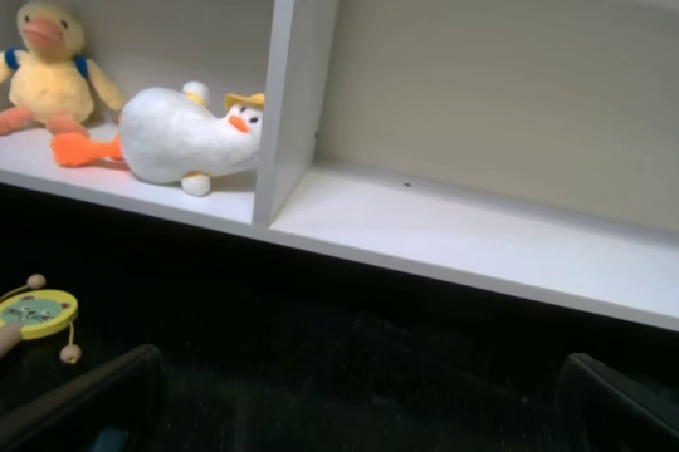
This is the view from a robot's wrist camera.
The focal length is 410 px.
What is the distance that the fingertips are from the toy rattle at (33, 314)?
around 29.5 cm
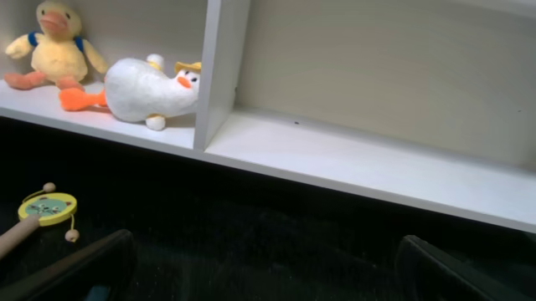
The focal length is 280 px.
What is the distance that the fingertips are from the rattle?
around 29.4 cm
